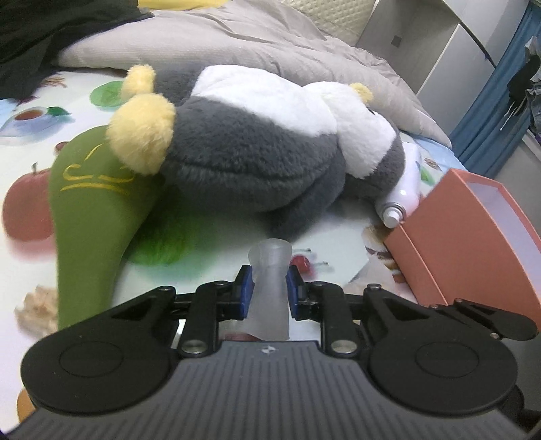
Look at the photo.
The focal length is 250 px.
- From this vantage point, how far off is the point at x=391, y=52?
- 1654 millimeters
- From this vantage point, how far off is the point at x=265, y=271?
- 150 millimeters
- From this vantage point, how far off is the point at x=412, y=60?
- 1511 millimeters
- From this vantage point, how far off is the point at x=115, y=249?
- 135 millimeters
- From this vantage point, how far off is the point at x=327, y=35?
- 1301 millimeters
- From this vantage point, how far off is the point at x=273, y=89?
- 188 millimeters
